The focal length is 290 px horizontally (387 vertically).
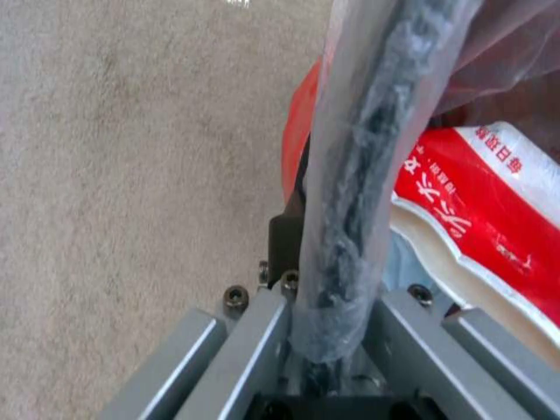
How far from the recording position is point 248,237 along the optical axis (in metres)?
0.379

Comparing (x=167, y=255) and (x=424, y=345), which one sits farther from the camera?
(x=167, y=255)

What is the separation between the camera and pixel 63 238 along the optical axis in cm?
35.6

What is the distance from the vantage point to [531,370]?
0.067 m

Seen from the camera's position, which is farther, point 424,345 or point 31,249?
point 31,249

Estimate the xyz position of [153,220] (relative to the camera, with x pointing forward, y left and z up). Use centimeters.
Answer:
(36.7, 16.2, -1.0)

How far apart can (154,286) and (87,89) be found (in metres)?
0.210

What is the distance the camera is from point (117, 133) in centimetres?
36.7

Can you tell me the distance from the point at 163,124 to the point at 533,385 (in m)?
0.390

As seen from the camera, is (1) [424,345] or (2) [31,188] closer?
(1) [424,345]

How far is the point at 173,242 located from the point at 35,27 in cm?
27.3

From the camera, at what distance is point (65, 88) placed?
0.364 m

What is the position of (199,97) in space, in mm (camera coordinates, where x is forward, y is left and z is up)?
(379, 105, 112)

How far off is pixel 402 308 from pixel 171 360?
0.214 feet

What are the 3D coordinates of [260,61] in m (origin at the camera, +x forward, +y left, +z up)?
(0.388, 0.025, 0.151)

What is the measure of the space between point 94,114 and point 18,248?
155 mm

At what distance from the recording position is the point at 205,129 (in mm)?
378

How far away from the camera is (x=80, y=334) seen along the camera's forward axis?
1.158ft

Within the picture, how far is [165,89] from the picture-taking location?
37.5 centimetres

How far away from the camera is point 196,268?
0.371 meters

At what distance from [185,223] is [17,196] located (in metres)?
0.207
